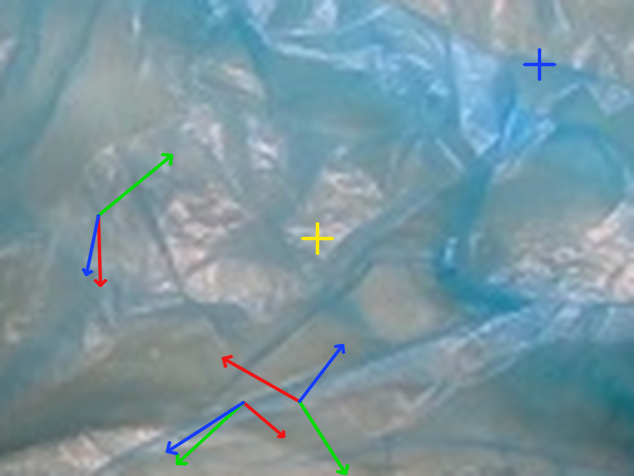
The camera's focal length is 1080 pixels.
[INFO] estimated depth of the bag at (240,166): 13.1 centimetres.
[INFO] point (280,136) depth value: 13.2 centimetres.
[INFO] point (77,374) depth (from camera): 12.3 centimetres.
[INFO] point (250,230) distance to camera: 12.9 centimetres.
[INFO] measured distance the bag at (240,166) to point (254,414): 3.0 centimetres.
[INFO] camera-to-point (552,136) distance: 13.6 centimetres.
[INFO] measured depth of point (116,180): 12.9 centimetres.
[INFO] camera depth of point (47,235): 12.7 centimetres.
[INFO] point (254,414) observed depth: 12.4 centimetres.
